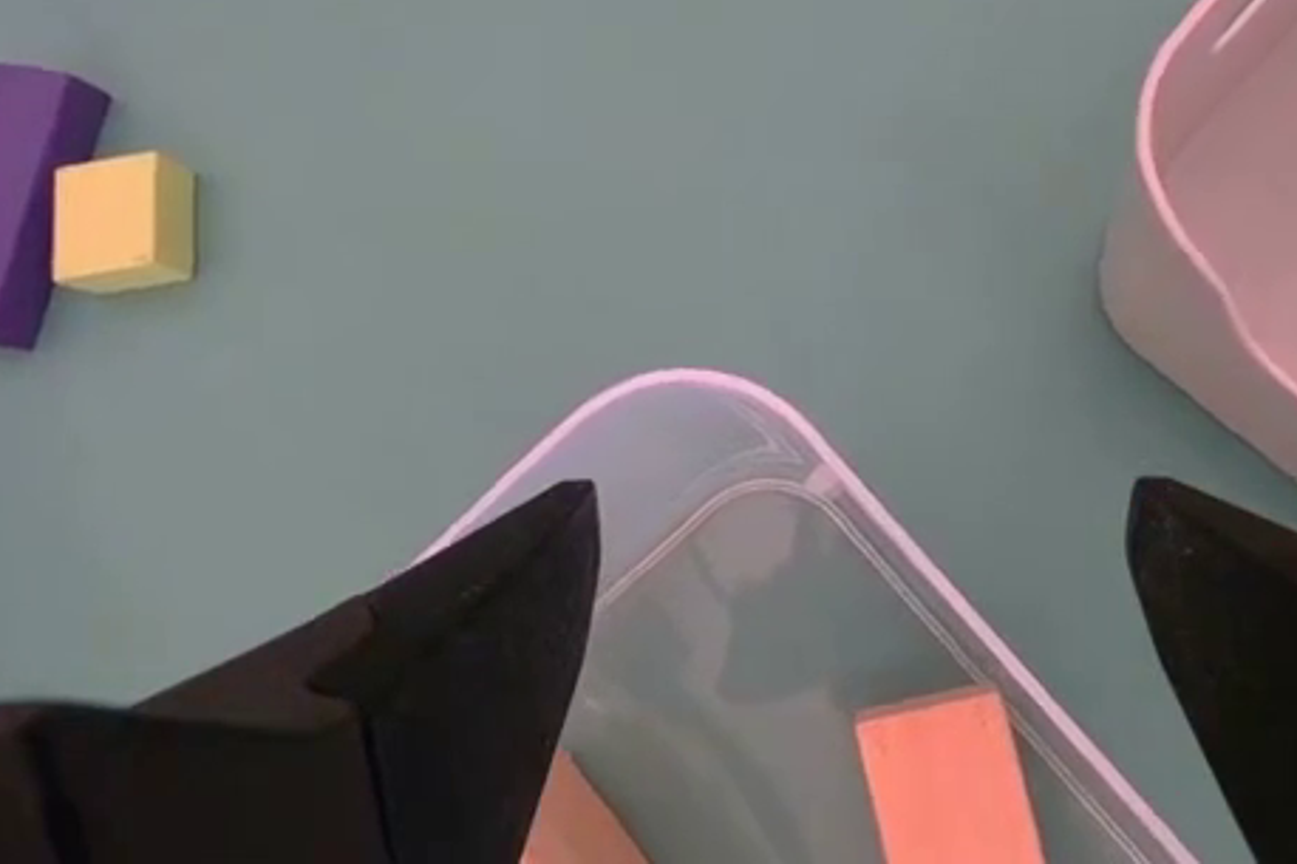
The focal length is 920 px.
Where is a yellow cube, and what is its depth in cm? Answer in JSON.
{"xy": [123, 242], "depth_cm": 23.4}
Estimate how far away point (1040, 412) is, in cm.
20.6
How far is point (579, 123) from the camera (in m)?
0.236
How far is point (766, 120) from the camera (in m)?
0.228
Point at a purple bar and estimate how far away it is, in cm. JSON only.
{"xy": [41, 111], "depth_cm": 24.4}
